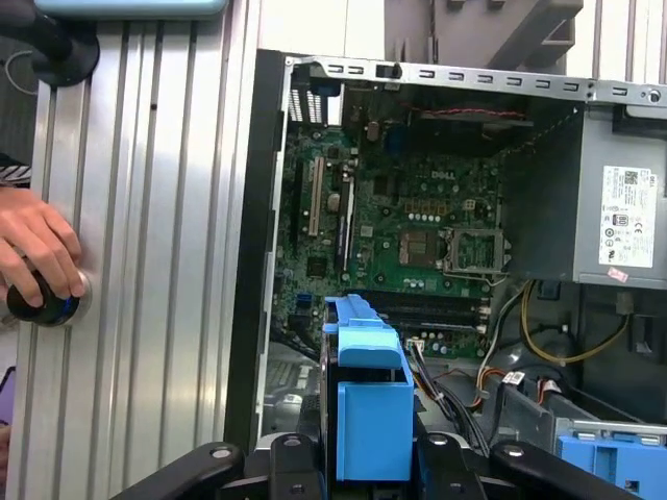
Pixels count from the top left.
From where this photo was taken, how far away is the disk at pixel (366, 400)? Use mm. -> 111 millimeters.
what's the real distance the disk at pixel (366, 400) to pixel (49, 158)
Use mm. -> 533 millimeters.
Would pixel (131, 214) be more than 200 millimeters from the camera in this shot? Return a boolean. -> True
